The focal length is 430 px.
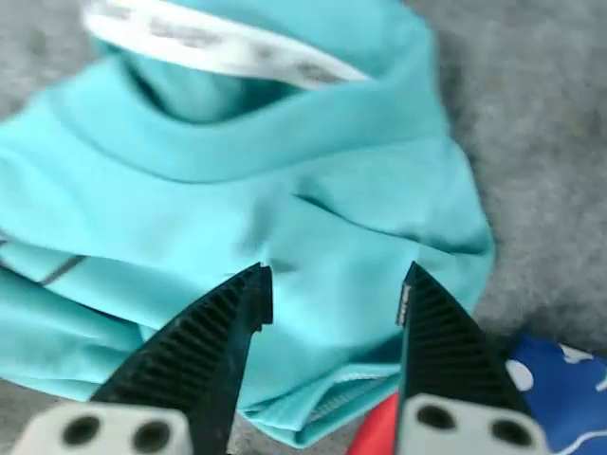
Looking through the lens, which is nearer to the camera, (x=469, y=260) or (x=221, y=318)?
(x=221, y=318)

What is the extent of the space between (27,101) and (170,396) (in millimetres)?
108

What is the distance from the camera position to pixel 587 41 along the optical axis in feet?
0.37

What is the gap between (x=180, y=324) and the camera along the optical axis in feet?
0.33

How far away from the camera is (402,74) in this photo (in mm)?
114

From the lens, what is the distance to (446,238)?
0.14m

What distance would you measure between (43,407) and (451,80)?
10.57 inches

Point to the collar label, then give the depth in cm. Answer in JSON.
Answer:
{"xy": [218, 43], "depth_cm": 11.7}

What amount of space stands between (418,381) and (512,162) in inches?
3.31

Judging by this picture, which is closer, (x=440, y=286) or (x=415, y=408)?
(x=415, y=408)

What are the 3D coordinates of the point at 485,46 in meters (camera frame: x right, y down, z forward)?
(0.050, -0.047, 0.116)

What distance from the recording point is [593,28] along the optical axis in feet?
0.36

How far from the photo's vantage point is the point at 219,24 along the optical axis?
0.376 ft

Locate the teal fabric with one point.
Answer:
[218,208]

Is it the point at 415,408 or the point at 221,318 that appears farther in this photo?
the point at 221,318

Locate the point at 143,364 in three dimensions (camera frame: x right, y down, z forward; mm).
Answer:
(-32, 30, 90)

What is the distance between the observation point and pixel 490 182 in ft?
0.46

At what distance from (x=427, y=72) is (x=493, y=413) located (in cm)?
8.4

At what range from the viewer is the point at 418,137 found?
4.94 inches
